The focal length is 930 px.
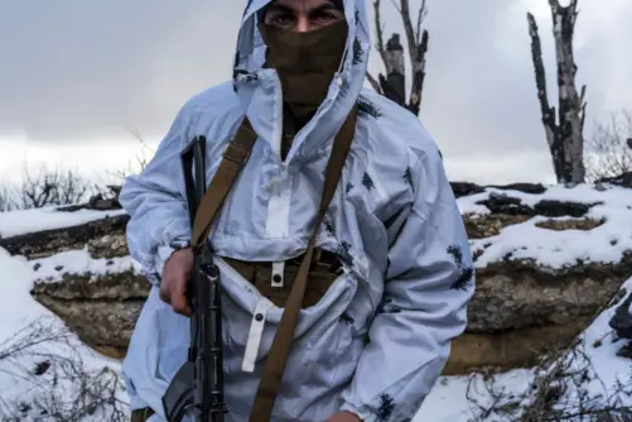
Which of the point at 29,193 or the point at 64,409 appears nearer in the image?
the point at 64,409

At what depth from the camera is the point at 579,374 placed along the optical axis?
244 inches

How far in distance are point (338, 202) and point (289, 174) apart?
0.12m

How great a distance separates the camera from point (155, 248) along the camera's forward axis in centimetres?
207

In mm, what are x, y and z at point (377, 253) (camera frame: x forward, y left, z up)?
(2005, -133, -91)

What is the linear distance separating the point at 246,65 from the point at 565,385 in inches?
183

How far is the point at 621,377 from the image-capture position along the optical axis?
5.92 meters

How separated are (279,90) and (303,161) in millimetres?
172

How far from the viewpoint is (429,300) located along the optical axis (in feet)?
6.55

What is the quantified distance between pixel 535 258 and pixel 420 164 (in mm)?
5664

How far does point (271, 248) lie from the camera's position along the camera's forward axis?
1915 mm

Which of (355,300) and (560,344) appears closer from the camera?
(355,300)

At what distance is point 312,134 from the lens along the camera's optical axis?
75.4 inches

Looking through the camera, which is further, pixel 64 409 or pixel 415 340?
pixel 64 409

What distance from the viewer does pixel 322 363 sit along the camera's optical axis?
1950 millimetres

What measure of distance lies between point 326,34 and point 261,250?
19.5 inches

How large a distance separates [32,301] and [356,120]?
268 inches

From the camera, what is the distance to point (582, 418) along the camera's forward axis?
5009 millimetres

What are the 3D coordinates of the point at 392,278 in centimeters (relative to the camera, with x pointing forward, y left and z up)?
(204, -17, -15)

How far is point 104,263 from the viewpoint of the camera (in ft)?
26.7

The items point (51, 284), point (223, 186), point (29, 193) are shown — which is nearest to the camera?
point (223, 186)

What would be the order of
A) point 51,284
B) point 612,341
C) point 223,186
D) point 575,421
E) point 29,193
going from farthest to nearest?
point 29,193 → point 51,284 → point 612,341 → point 575,421 → point 223,186

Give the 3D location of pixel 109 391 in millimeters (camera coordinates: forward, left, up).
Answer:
(6953, 1538, -1336)
